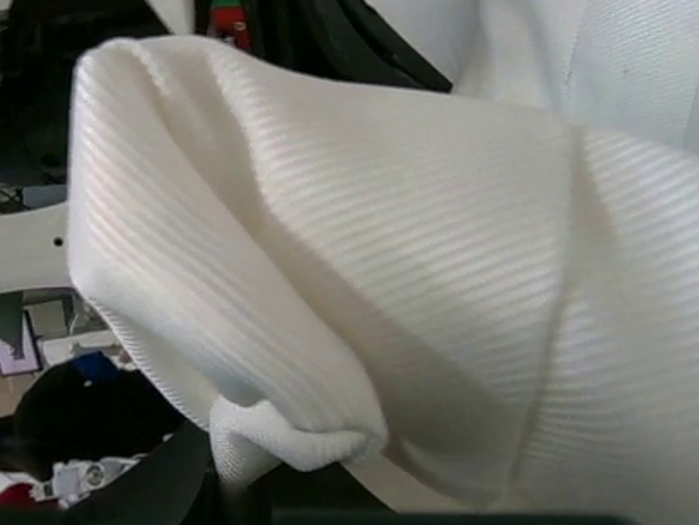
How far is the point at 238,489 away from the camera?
8.3 cm

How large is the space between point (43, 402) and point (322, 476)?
220.6 centimetres

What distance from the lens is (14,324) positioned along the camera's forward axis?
891 millimetres

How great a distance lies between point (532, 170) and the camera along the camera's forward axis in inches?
4.02

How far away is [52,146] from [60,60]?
0.026 metres

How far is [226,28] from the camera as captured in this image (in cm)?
16.3

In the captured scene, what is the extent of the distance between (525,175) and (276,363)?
46mm

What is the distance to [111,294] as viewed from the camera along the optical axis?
88 mm

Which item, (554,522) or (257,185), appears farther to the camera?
(257,185)

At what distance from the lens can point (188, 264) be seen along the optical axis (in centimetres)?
8.6

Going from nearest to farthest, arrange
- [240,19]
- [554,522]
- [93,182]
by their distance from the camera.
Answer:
[554,522] → [93,182] → [240,19]

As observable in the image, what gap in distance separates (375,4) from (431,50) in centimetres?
5.9

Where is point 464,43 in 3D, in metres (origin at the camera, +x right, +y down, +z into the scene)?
(0.044, -0.085, 0.273)

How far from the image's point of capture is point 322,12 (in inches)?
6.97

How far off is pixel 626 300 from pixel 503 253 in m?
0.019

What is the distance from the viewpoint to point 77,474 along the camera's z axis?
2.999 feet

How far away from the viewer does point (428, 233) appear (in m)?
0.095

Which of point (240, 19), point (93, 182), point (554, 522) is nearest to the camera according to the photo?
point (554, 522)

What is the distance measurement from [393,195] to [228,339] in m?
0.031

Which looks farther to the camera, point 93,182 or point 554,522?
point 93,182

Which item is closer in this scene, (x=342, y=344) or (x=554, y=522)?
(x=554, y=522)

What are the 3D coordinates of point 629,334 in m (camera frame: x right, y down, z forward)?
(0.039, 0.010, 0.098)

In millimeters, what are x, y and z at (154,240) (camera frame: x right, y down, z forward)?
(-26, -3, 86)
